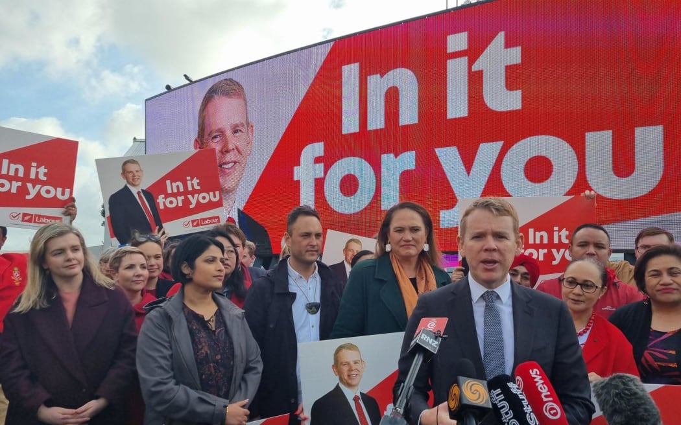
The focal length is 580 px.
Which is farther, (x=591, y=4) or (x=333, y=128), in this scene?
(x=333, y=128)

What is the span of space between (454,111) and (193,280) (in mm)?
8750

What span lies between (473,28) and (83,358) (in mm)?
9618

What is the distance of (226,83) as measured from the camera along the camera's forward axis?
52.4 ft

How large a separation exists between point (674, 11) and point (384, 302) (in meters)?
8.56

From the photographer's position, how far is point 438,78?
11.4m

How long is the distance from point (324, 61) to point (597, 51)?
605 centimetres

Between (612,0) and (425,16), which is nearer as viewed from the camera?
(612,0)

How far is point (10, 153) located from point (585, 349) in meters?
5.37

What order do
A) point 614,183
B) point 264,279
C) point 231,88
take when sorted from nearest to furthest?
point 264,279 < point 614,183 < point 231,88

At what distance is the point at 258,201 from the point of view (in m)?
14.7

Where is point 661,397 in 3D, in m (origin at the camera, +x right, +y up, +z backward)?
(1.53, -0.88, -2.75)

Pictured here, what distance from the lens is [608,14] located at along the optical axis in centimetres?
966

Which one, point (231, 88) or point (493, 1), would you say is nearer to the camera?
point (493, 1)

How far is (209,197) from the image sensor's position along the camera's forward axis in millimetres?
6836

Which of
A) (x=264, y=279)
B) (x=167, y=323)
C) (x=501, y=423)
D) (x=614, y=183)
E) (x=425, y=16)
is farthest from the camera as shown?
(x=425, y=16)

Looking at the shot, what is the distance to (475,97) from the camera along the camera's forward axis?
428 inches

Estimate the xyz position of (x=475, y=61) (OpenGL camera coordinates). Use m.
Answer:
(2.54, 2.83, -10.86)

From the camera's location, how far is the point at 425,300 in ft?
7.02

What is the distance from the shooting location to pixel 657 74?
30.2 ft

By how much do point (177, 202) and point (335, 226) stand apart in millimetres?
6137

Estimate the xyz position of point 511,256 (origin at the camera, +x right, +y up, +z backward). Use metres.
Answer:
(0.62, -0.16, -2.08)

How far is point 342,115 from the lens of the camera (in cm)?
1297
